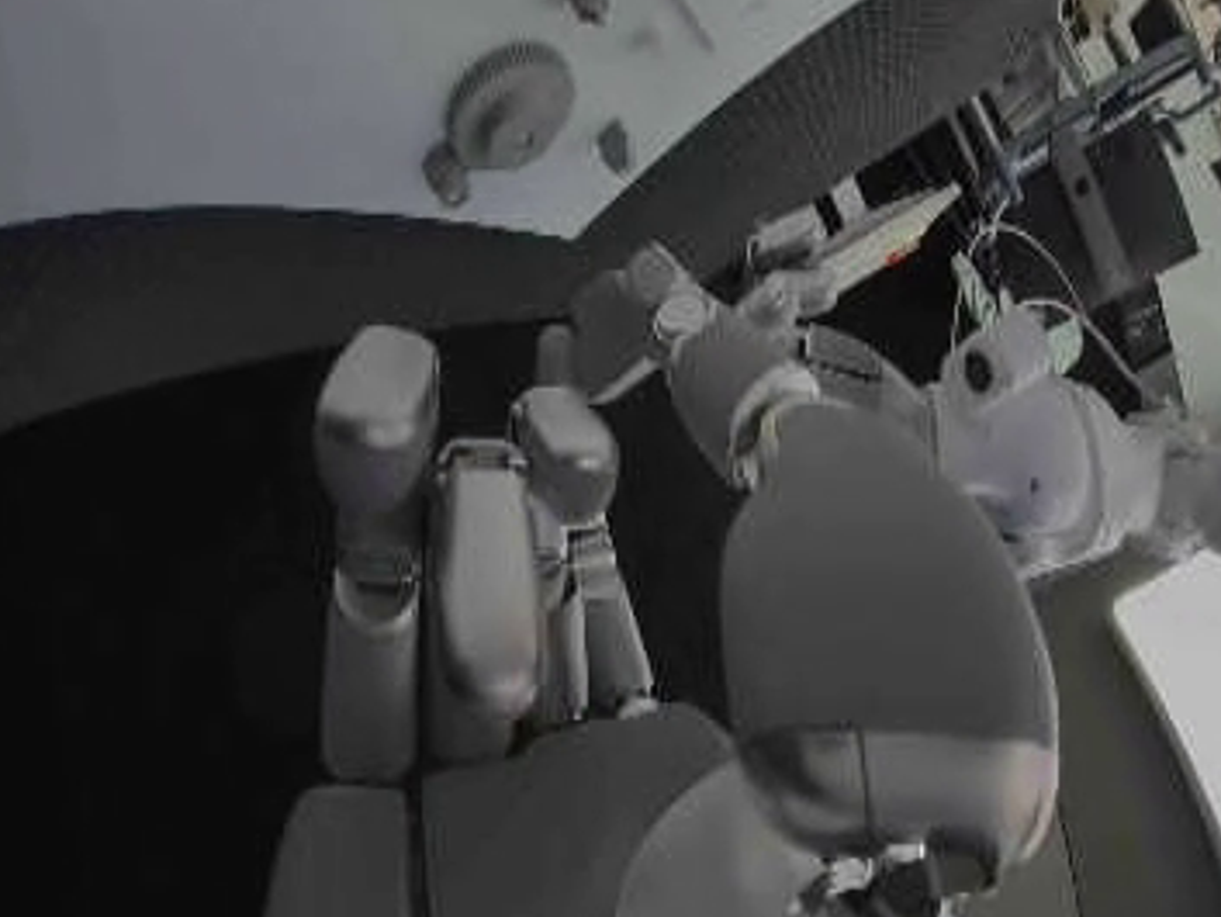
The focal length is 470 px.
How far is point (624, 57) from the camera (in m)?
0.203
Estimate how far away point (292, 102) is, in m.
0.118
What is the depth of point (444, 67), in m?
0.151
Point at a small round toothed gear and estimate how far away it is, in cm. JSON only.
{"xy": [513, 105], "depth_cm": 17.3}
